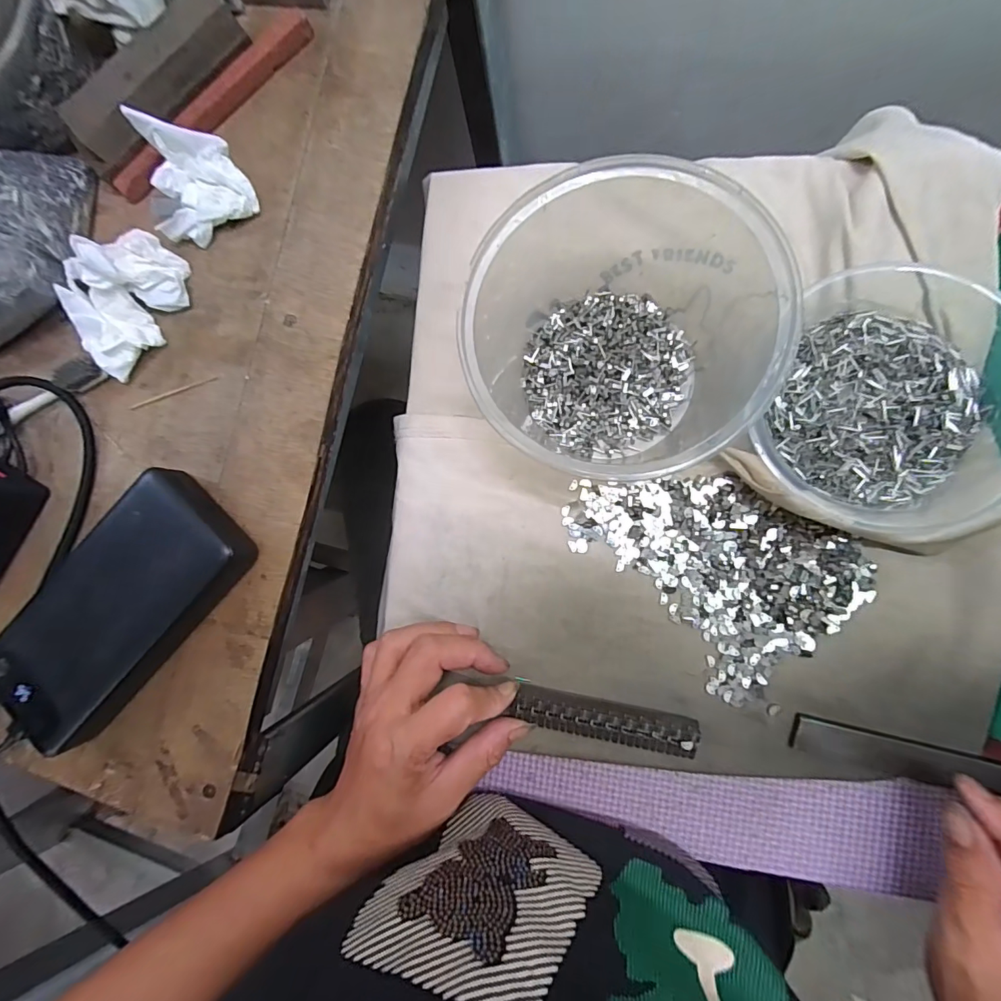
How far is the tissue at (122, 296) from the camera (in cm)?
26.2
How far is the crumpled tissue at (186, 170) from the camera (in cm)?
26.0
